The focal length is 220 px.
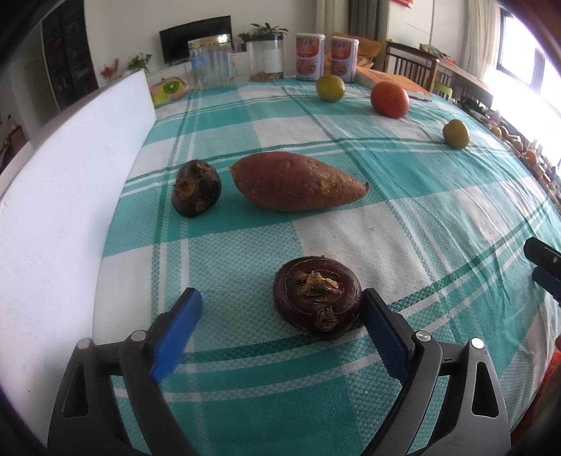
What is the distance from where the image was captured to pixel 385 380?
0.270 feet

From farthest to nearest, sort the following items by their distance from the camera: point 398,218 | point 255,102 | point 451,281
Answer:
1. point 255,102
2. point 398,218
3. point 451,281

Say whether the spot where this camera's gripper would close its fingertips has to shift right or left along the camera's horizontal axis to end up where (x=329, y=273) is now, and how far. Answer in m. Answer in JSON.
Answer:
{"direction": "right", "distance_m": 0.025}

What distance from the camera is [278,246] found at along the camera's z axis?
137 mm

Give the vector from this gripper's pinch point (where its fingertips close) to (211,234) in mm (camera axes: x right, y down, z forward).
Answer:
(-45, -33, 12)

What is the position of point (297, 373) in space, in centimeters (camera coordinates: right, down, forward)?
(1.0, 7.0, 9.0)

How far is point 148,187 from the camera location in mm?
179

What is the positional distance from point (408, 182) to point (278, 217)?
13.3 cm

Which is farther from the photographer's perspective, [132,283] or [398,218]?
[398,218]

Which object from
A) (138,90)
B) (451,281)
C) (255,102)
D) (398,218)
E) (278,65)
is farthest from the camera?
(278,65)

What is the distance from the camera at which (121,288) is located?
4.57 inches

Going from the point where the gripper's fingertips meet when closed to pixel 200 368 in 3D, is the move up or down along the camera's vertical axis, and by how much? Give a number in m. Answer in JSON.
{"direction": "down", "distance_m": 0.036}

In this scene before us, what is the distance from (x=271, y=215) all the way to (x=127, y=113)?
22.2cm

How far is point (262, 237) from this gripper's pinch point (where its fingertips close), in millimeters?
34

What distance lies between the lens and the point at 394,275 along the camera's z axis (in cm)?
12.0

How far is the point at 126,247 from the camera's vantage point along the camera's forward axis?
0.448ft

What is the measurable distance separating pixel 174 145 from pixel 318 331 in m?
0.248

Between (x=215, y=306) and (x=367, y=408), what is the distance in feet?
0.327

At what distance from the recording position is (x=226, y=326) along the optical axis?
10.6 cm

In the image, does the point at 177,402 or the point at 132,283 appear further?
the point at 132,283

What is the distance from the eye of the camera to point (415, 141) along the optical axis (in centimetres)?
23.4

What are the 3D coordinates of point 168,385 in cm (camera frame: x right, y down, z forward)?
(-5.8, 8.2, 8.3)

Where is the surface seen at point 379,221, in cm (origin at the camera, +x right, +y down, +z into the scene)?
(7.5, -0.8, 14.7)

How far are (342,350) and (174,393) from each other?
0.302 feet

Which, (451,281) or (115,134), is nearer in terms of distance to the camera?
(451,281)

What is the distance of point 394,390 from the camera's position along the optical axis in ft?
0.254

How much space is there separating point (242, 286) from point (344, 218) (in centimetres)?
8.4
